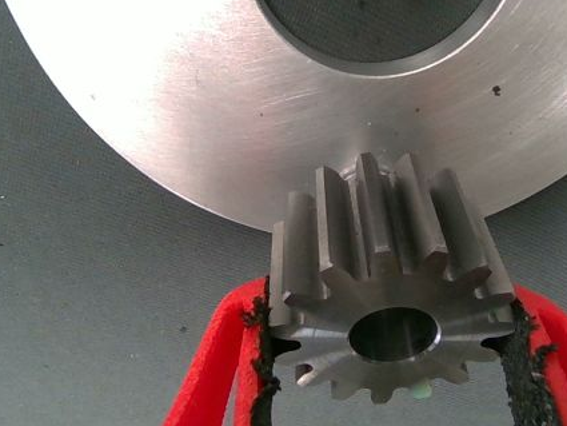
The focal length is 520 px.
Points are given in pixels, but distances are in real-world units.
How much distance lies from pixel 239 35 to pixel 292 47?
11mm

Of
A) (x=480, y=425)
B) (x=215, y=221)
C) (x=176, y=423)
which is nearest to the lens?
(x=176, y=423)

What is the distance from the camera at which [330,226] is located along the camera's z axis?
0.082 meters

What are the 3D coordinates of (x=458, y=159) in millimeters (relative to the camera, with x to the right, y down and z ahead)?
(39, -12, 113)

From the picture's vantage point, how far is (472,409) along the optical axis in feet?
0.593

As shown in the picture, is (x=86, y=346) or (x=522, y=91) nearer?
(x=522, y=91)

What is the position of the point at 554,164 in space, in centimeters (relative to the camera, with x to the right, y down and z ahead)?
(6.2, -1.1, 11.3)

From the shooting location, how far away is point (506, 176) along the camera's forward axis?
115 mm

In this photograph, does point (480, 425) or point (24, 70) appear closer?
point (24, 70)

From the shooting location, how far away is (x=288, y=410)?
179mm

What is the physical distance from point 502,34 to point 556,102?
0.021 m

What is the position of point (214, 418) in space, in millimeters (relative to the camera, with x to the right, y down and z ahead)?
(-9, 29, 76)

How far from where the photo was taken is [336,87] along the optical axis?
105 mm

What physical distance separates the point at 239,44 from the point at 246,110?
0.014m

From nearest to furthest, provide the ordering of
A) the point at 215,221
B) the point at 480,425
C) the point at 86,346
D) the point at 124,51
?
the point at 124,51 → the point at 215,221 → the point at 86,346 → the point at 480,425

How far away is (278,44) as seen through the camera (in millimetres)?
100

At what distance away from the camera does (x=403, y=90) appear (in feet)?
0.342

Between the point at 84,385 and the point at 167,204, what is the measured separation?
7.6 cm

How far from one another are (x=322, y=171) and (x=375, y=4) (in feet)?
0.119

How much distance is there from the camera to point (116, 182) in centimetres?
12.4

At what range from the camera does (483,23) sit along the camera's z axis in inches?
3.77
